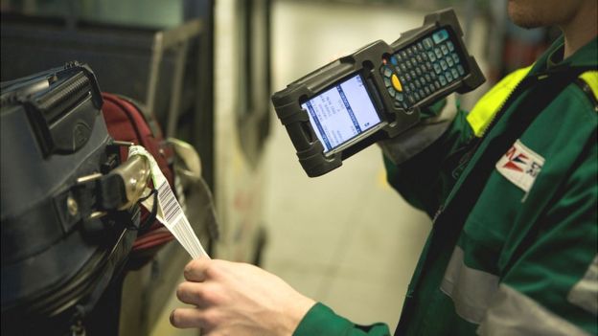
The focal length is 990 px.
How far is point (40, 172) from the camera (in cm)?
83.4
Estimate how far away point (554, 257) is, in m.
0.854
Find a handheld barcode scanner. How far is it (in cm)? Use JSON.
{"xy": [374, 93], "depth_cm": 105.4}
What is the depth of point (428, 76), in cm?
109.7
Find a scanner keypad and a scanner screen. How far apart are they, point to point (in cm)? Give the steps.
Scanner keypad: at (422, 69), depth ≈ 109.4 cm
Scanner screen: at (341, 112), depth ≈ 103.1 cm
Gap across the image ≈ 10.5 cm
Depth gap = 109.4 - 103.1 = 6.3 cm
Total distance = sqrt(gap across the image^2 + depth gap^2) = sqrt(10.5^2 + 6.3^2) = 12.2 cm
